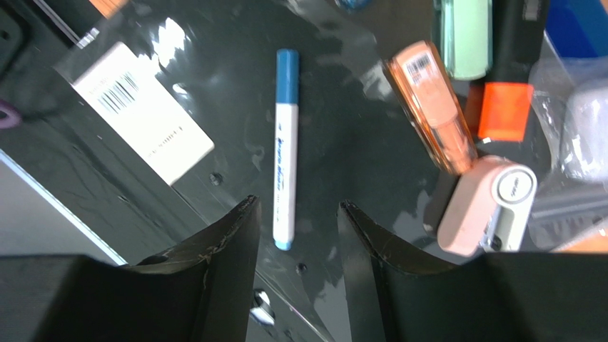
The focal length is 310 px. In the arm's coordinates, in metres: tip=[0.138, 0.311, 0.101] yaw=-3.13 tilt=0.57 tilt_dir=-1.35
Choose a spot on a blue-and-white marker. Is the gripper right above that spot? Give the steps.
Blue-and-white marker: pixel (285, 149)
Where the gripper would land: (311, 167)
Gap right in the picture ≈ -0.015 m
Gap up in the picture ≈ 0.015 m
Picture right, in the arm's axes = (cos(yaw), sin(yaw)) = (cos(-3.13), sin(-3.13)) = (-1.000, -0.012)
Picture up, in the arm's axes = (-sin(yaw), cos(yaw)) = (0.012, -1.000)
Move = gap right × picture right + gap up × picture up = -0.015 × (-1.000, -0.012) + 0.015 × (0.012, -1.000) = (0.015, -0.015) m
New position = tip + move = (0.138, 0.311) + (0.015, -0.015) = (0.153, 0.296) m
Length of the move = √(0.015² + (-0.015)²) = 0.021 m
Lined up (within 0.02 m)? 0.021 ≥ 0.02, so no
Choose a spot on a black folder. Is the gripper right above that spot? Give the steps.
Black folder: pixel (357, 157)
Where the gripper would land: (311, 167)
Gap right in the picture ≈ 0.030 m
Gap up in the picture ≈ 0.007 m
Picture right, in the arm's axes = (cos(yaw), sin(yaw)) = (cos(-3.13), sin(-3.13)) = (-1.000, -0.012)
Picture up, in the arm's axes = (-sin(yaw), cos(yaw)) = (0.012, -1.000)
Move = gap right × picture right + gap up × picture up = 0.030 × (-1.000, -0.012) + 0.007 × (0.012, -1.000) = (-0.030, -0.007) m
New position = tip + move = (0.138, 0.311) + (-0.030, -0.007) = (0.108, 0.304) m
Length of the move = √((-0.030)² + (-0.007)²) = 0.031 m
Lined up (within 0.02 m)? 0.031 ≥ 0.02, so no
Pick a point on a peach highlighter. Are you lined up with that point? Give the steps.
Peach highlighter: pixel (428, 107)
Where the gripper would land: (311, 167)
Gap right in the picture ≈ 0.069 m
Gap up in the picture ≈ 0.041 m
Picture right, in the arm's axes = (cos(yaw), sin(yaw)) = (cos(-3.13), sin(-3.13)) = (-1.000, -0.012)
Picture up, in the arm's axes = (-sin(yaw), cos(yaw)) = (0.012, -1.000)
Move = gap right × picture right + gap up × picture up = 0.069 × (-1.000, -0.012) + 0.041 × (0.012, -1.000) = (-0.069, -0.042) m
New position = tip + move = (0.138, 0.311) + (-0.069, -0.042) = (0.069, 0.269) m
Length of the move = √((-0.069)² + (-0.042)²) = 0.081 m
Lined up (within 0.02 m)? 0.081 ≥ 0.02, so no
